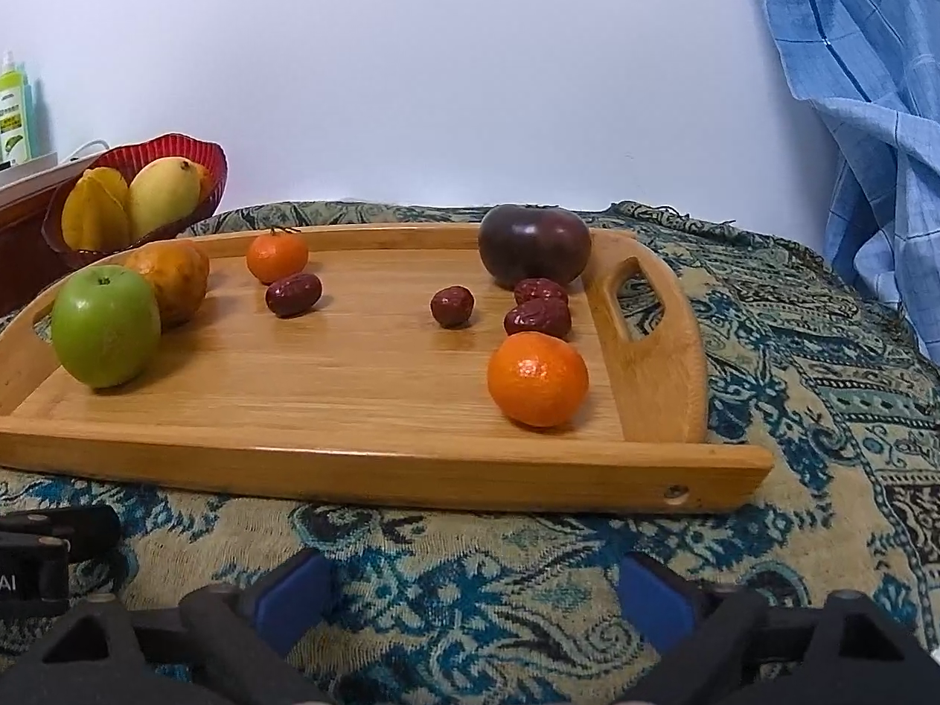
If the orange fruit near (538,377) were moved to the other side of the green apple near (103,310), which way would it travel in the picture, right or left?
Left

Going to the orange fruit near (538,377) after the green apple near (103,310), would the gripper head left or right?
Right

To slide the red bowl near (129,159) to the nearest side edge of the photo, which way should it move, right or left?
Left

